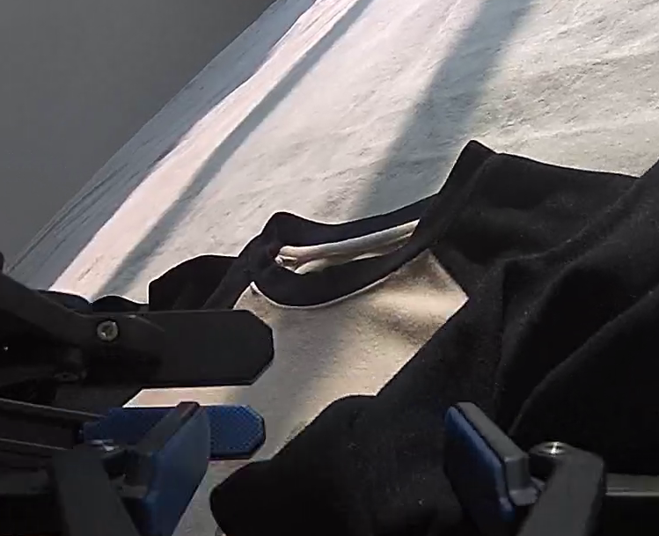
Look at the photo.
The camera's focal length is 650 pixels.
Please tell me whether pixel (624, 186) or pixel (132, 118) is farther from the camera.
Answer:
Pixel (132, 118).
closest to cam between pixel (567, 314) and pixel (614, 363)?
Answer:
Pixel (614, 363).
Identify whichever of pixel (182, 167) and pixel (379, 107) lies farther from the camera.
Answer:
Pixel (182, 167).
Could you estimate how far pixel (84, 360) is from the camera? [inches] No need to be exact.
Answer:
About 6 inches.
